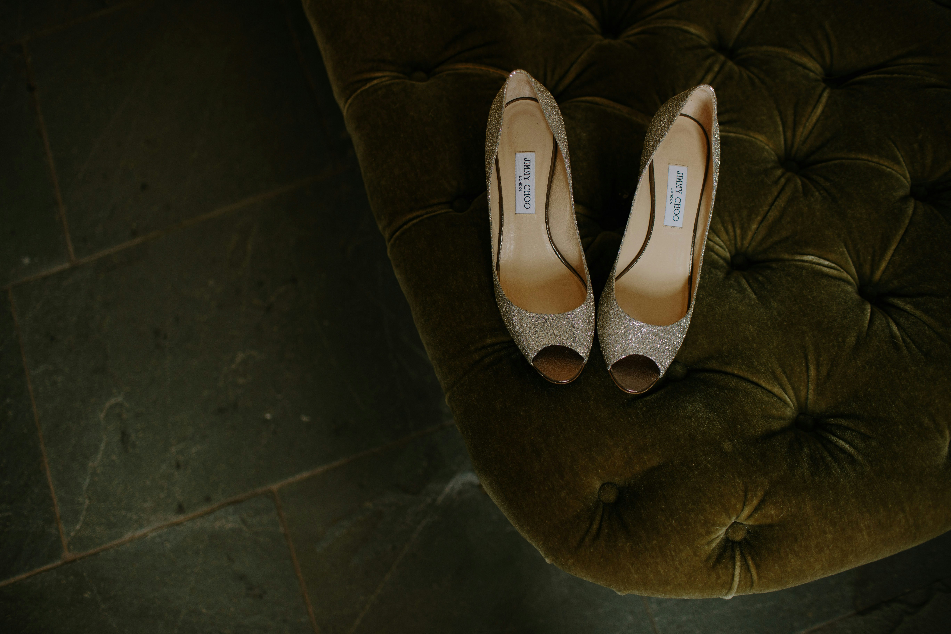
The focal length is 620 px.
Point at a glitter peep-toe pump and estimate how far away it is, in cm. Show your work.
Position in the image: (536, 230)
Edges: (516, 70), (559, 381)
Apparent span = √((559 - 516)² + (381 - 70)²) = 314 px
True span ≈ 22.6 cm
Distance from the camera = focal length · true span / apparent span = 620 · 22.6 / 314 = 44.6 cm
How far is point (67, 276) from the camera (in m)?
0.589
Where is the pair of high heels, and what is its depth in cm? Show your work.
Position in the image: (556, 247)
Edges: (528, 73), (619, 387)
Apparent span = √((619 - 528)² + (387 - 73)²) = 327 px
True span ≈ 23.2 cm
Distance from the camera = focal length · true span / apparent span = 620 · 23.2 / 327 = 44.0 cm
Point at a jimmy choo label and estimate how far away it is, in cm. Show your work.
Position in the image: (675, 196)
Edges: (673, 226), (677, 165)
Apparent span = √((677 - 673)² + (226 - 165)²) = 61 px
True span ≈ 4.3 cm
Distance from the camera = focal length · true span / apparent span = 620 · 4.3 / 61 = 43.7 cm
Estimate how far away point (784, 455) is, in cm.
37.6
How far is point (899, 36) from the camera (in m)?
0.441
